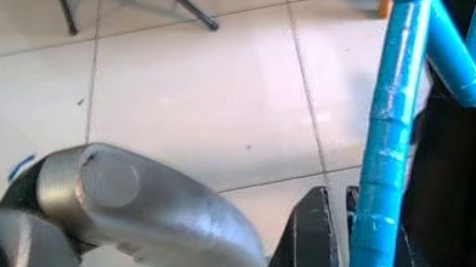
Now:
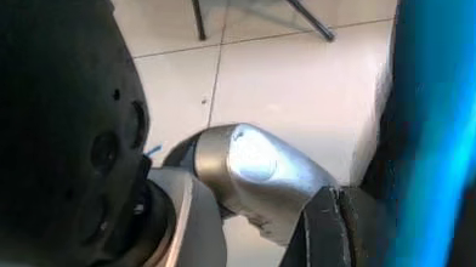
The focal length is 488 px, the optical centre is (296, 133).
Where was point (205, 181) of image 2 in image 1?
[53, 216]
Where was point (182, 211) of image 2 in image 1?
[19, 261]
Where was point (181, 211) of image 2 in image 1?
[17, 262]
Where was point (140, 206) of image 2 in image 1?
out of view
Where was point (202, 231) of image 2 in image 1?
out of view
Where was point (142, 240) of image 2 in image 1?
out of view
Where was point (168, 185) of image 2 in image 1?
out of view
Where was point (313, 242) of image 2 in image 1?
on the gripper
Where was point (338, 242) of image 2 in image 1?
on the gripper
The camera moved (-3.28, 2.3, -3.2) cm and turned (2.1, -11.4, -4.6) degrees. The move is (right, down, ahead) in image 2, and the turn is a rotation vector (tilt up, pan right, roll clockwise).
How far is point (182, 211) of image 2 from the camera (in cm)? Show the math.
Same point in image 1: (19, 261)
Lens distortion: small
Corrected for the turn = (19, 261) rotated by (-2.1, 11.4, 4.6) degrees = (125, 251)
Disparity in x = 125 − 182 = -57 px
Pixels from centre = 125 − 296 = -171 px
Depth = (focal length × move right − pixels from centre × move ahead) ÷ disparity = (488 × (-3.28) − (-171) × (-3.2)) ÷ (-57) = (-1600.64 − 547.2) ÷ (-57) = -2147.84 ÷ (-57) = 37.7 cm
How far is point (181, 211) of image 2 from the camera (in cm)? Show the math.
Same point in image 1: (17, 262)
Lens distortion: small
Corrected for the turn = (17, 262) rotated by (-2.1, 11.4, 4.6) degrees = (123, 252)
Disparity in x = 123 − 181 = -58 px
Pixels from centre = 123 − 296 = -173 px
Depth = (focal length × move right − pixels from centre × move ahead) ÷ disparity = (488 × (-3.28) − (-173) × (-3.2)) ÷ (-58) = (-1600.64 − 553.6) ÷ (-58) = -2154.24 ÷ (-58) = 37.1 cm
